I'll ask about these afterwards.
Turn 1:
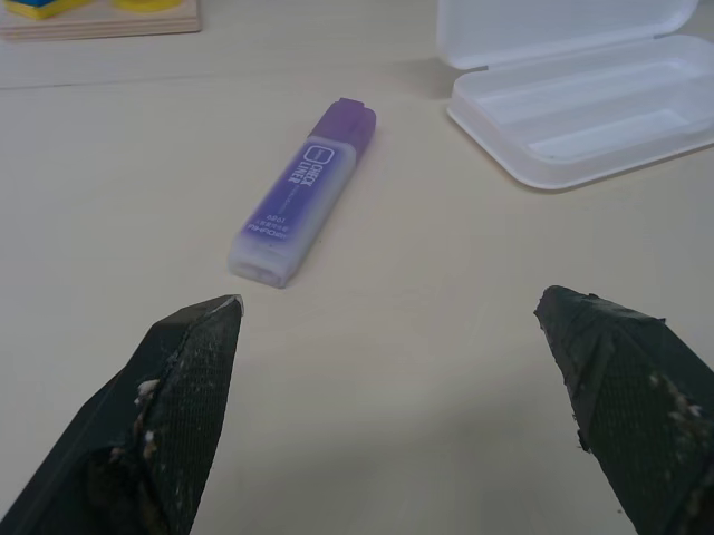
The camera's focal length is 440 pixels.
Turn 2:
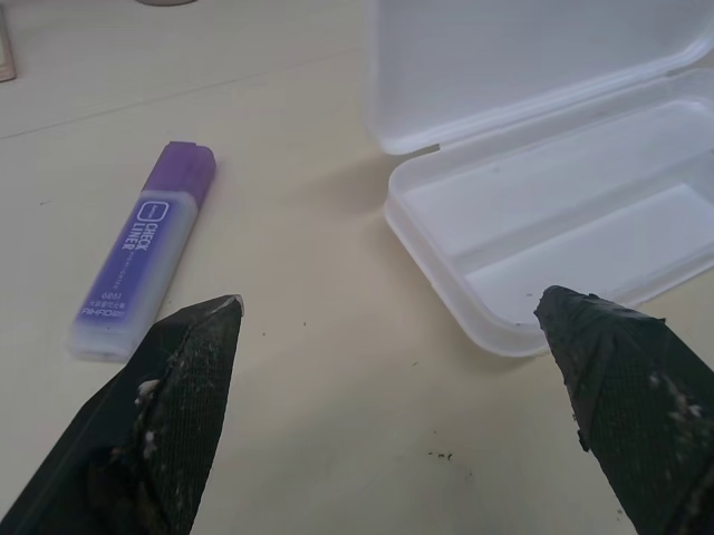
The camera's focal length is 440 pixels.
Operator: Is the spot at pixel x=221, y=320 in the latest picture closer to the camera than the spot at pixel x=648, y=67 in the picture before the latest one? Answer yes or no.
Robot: Yes.
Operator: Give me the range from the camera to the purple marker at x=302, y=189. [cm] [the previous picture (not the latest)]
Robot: 17.7
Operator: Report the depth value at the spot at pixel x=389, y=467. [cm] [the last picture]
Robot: 13.4
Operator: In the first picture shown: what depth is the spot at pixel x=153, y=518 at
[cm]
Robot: 6.1
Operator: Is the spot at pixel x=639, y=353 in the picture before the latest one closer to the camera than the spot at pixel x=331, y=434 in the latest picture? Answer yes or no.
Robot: Yes.
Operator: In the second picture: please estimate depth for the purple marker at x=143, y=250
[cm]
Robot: 17.3
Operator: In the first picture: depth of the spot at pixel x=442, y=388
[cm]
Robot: 13.0
